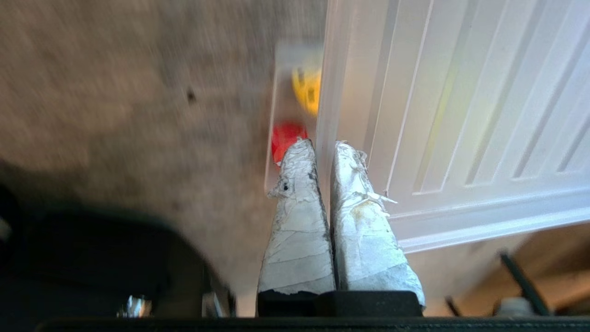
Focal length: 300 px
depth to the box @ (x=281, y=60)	0.34 meters
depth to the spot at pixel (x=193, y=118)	0.39 meters
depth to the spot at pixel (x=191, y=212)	0.52 meters
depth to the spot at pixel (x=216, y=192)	0.50 meters
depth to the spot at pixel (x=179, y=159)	0.43 meters
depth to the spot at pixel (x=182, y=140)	0.41 meters
